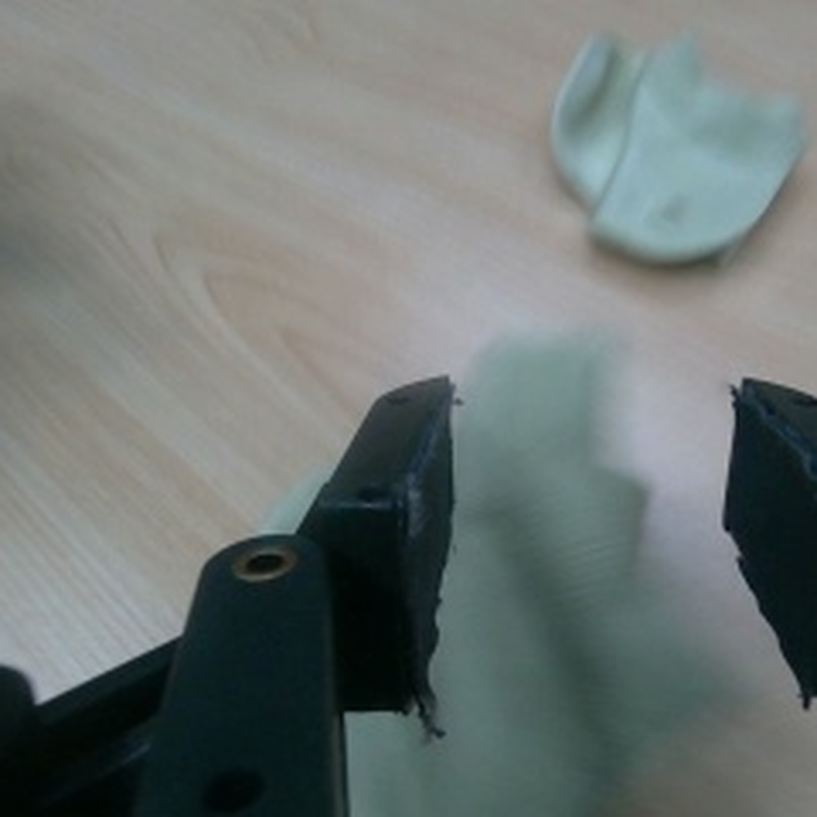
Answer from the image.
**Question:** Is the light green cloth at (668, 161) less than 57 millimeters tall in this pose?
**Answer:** yes

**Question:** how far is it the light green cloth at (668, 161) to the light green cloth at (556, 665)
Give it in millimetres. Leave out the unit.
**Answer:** 160

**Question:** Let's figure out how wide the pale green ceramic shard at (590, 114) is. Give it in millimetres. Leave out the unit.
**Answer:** 27

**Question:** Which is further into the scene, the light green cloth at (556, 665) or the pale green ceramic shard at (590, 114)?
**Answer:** pale green ceramic shard

